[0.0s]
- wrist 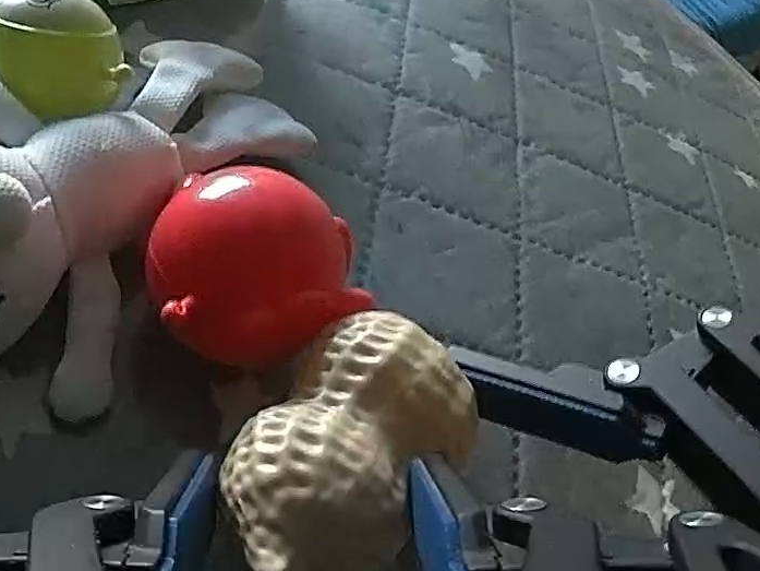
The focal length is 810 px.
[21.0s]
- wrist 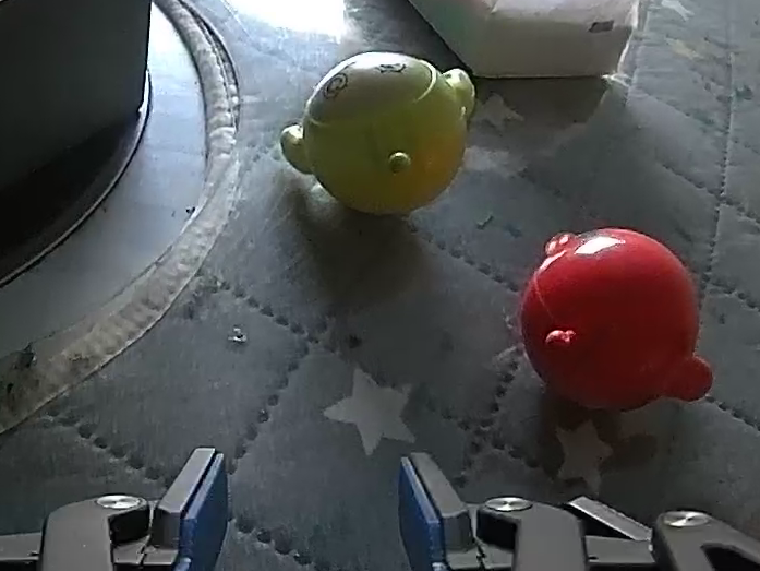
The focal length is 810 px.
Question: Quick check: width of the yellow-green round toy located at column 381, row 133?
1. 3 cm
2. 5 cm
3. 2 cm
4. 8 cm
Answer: 2. 5 cm

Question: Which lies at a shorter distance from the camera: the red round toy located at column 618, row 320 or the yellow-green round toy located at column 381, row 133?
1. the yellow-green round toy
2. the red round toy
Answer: 2. the red round toy

